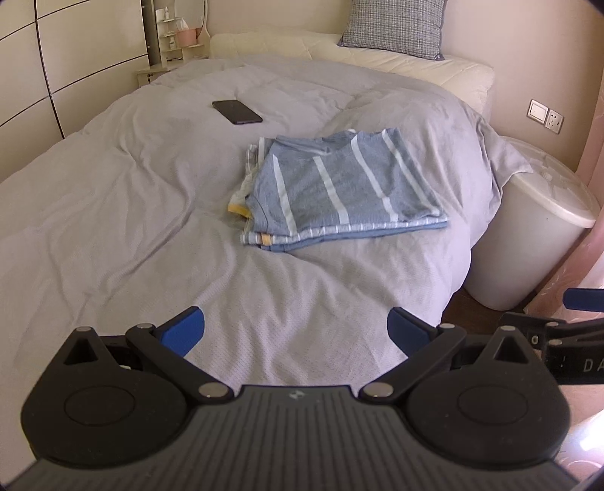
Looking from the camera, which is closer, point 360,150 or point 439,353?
point 439,353

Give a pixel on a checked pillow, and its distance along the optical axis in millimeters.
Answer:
[393,26], 758 millimeters

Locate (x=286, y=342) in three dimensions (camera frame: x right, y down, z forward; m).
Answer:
(-0.013, 0.108, 0.295)

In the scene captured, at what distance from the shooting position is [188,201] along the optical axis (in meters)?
0.50

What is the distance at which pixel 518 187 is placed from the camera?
1.906 feet

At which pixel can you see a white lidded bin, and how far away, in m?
(527, 241), 0.630 m

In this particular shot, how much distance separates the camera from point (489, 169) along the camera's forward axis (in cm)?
62.3

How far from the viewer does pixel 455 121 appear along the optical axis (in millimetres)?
630

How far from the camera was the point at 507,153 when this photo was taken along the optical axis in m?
0.61

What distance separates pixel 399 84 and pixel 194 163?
0.68 meters

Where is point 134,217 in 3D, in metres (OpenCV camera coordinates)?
(-0.317, -0.048, 0.481)

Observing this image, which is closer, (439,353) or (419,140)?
(439,353)

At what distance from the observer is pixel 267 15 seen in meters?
1.11

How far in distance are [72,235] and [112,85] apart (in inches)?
69.53

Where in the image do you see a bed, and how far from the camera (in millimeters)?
(113, 234), 452 millimeters

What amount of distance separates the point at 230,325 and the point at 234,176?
0.32 metres

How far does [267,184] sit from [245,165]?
0.12 m

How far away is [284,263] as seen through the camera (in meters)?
0.38

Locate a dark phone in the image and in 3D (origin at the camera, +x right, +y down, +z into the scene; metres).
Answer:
(238, 111), at (-0.149, -0.321, 0.635)

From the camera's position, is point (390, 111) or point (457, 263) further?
point (390, 111)

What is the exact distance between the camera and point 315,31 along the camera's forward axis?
41.21 inches
